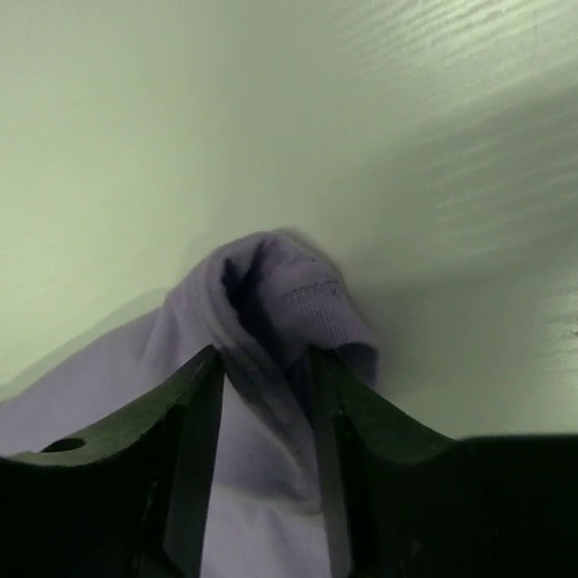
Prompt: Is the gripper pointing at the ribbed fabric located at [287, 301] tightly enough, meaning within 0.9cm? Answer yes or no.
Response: no

